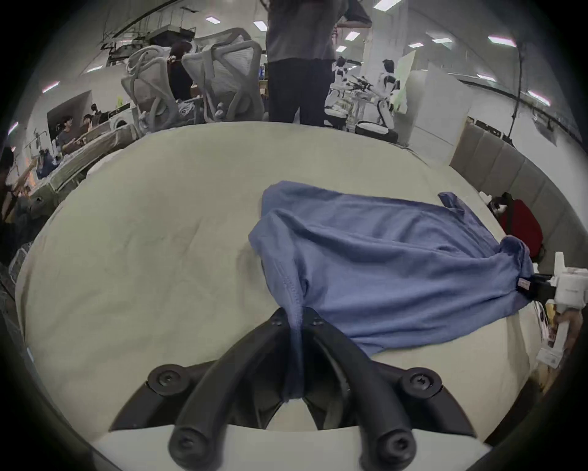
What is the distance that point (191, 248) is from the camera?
19.8cm

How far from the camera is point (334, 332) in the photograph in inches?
3.15

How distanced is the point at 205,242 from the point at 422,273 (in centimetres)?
27.2

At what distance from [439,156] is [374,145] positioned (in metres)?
2.94

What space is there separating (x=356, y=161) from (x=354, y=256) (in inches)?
15.49

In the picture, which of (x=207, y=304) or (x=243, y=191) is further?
(x=243, y=191)

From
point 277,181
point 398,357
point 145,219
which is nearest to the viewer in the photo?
point 398,357

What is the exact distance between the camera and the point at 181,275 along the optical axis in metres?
0.17

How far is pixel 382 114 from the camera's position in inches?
83.19

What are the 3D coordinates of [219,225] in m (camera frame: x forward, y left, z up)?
(0.231, 0.105, 0.014)

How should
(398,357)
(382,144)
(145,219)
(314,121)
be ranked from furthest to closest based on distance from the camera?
(314,121) > (382,144) > (145,219) > (398,357)

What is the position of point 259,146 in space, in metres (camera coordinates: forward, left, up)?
(0.470, 0.105, 0.266)

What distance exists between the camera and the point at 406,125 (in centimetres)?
229.7

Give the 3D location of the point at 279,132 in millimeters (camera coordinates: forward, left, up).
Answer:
(609, 61, 407)

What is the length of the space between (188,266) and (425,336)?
0.28 meters

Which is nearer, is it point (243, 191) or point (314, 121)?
point (243, 191)

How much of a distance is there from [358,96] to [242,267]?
12.557 ft

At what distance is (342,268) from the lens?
0.565ft

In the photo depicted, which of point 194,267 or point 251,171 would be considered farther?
point 251,171

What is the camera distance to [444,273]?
0.16 m

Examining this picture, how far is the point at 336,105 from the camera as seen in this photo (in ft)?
10.38

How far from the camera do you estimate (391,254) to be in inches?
6.89

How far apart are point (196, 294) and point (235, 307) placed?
0.05m
